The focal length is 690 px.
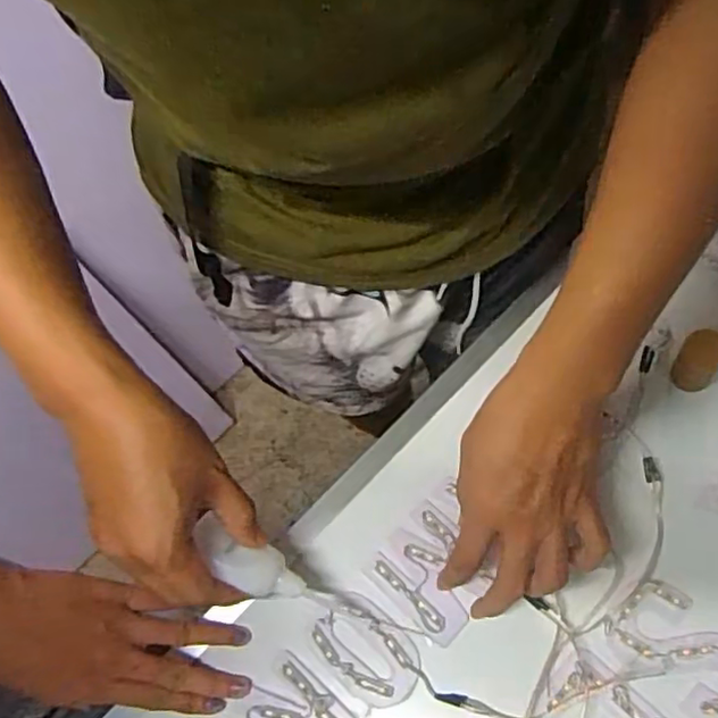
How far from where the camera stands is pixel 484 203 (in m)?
0.484

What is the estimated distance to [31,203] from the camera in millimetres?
403

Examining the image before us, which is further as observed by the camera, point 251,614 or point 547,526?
point 251,614

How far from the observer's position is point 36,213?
404 mm

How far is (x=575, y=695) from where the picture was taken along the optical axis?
414 millimetres

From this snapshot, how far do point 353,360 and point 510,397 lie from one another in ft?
0.731

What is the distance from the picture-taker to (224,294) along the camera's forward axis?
54.7cm

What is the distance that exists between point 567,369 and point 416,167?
0.146 m

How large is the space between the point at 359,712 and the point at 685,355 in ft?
1.158

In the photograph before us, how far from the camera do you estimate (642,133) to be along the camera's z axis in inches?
13.68

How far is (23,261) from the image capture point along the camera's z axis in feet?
1.263

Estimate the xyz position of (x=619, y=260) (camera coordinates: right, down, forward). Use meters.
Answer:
(0.141, -0.051, 0.360)

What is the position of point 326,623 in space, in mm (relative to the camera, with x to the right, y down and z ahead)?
(-20, 187, 467)

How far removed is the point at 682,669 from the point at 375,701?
0.208 metres

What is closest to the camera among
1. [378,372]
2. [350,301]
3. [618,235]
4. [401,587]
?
[618,235]

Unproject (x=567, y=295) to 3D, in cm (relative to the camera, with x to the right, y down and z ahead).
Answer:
(12.1, -3.4, 38.3)

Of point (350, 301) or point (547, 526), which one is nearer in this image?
point (547, 526)

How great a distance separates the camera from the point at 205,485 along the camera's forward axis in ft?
1.344

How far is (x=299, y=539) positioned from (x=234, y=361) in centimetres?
99.1

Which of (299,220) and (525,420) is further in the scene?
(299,220)

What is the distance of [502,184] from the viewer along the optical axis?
18.69 inches

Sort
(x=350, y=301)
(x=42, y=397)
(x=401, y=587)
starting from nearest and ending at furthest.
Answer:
(x=42, y=397), (x=401, y=587), (x=350, y=301)

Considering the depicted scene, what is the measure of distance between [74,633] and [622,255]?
0.383 metres
